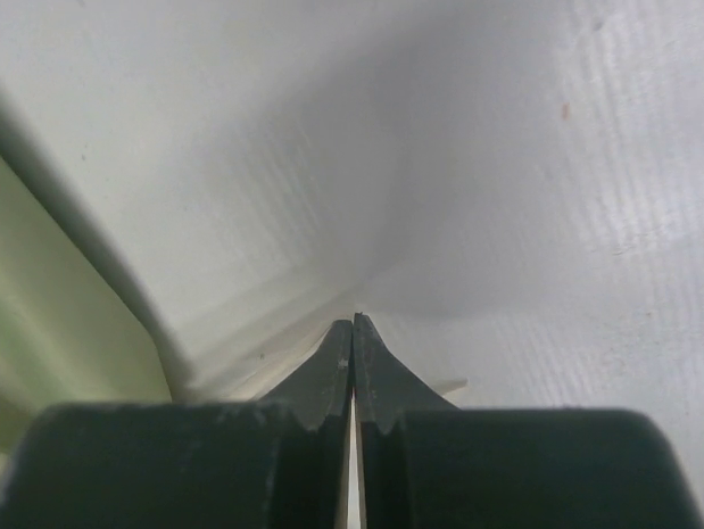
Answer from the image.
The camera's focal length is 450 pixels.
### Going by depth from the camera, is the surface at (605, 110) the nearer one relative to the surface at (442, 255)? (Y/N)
Y

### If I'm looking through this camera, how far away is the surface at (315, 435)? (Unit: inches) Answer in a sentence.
It's about 1.6 inches away.

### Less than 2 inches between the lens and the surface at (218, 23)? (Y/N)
N

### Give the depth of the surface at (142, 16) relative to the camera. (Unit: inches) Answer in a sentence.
The camera is 5.2 inches from the surface at (142, 16).

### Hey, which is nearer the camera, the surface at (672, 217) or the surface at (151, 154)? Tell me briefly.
Looks like the surface at (672, 217).

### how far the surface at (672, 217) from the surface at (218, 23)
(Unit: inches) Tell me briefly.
5.3 inches or so.

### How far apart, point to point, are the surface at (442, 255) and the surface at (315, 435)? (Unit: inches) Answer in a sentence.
I'd say 4.1 inches.

